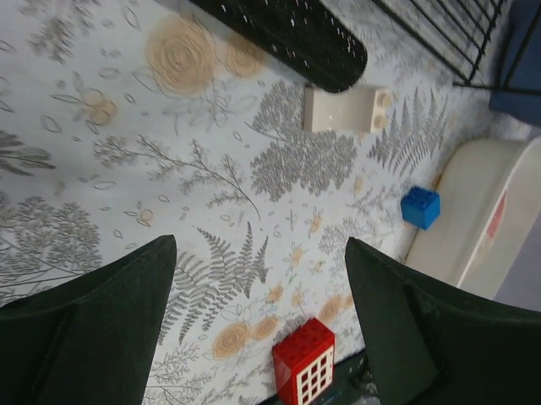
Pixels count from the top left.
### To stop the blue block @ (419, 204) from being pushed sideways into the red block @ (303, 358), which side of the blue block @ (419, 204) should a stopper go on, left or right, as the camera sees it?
left

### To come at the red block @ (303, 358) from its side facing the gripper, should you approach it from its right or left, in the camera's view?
left

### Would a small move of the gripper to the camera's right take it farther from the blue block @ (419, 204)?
no

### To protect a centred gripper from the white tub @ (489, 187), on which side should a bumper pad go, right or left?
right

